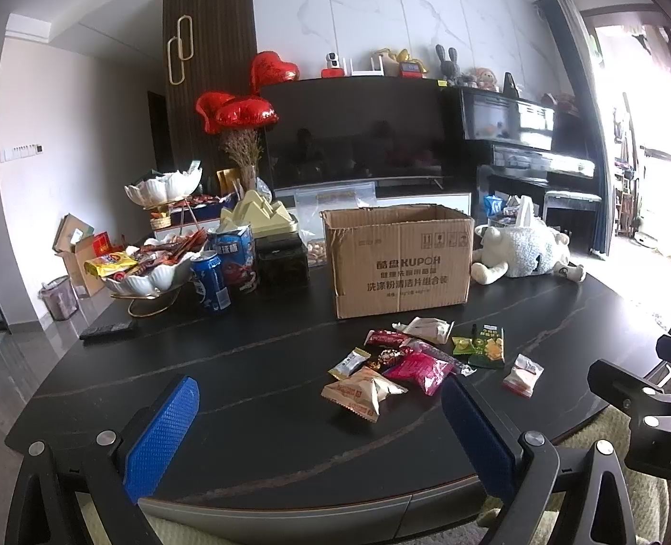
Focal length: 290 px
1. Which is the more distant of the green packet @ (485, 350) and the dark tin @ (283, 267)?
dark tin
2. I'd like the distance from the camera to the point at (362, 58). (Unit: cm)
160.5
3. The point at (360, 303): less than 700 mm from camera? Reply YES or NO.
YES
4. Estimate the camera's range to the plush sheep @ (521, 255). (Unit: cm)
53.3
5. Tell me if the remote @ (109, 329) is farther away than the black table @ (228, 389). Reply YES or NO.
YES
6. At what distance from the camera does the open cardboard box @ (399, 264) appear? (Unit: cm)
43.9
